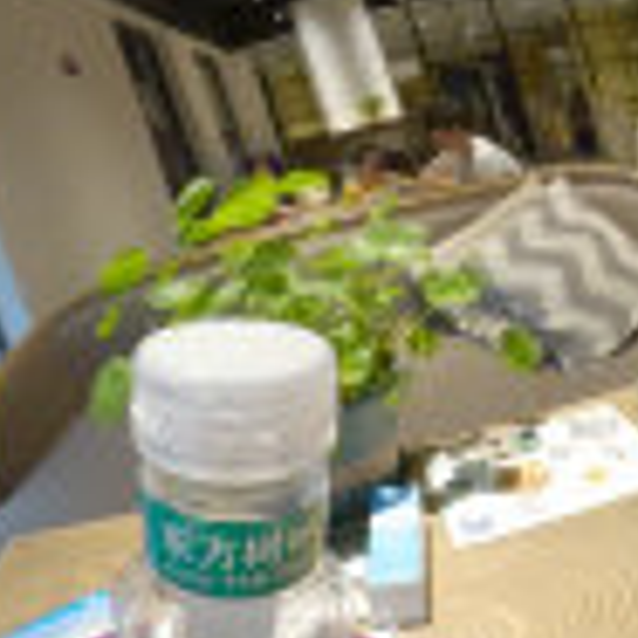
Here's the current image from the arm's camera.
[request] Tell me the distance between point <408, 24> and point <120, 99>. I need it in metres.
[reply] roughly 3.92 m
[request] In this image, is point <120, 99> over 1.7 m away from the camera?
[reply] yep
[request] Estimate, in the real 3D scene, the distance from point <353, 10> to point <435, 113>. I need it in metres.
[reply] roughly 2.67 m
[request] From the camera's point of view, which is nearer: point <24, 476> or point <58, 339>?
[reply] point <24, 476>
[request] If I'm looking through this camera, how far away is point <353, 10> in metres?
[reply] roughly 4.85 m
[request] distance from camera to point <51, 188> in metres?
[reply] roughly 2.01 m
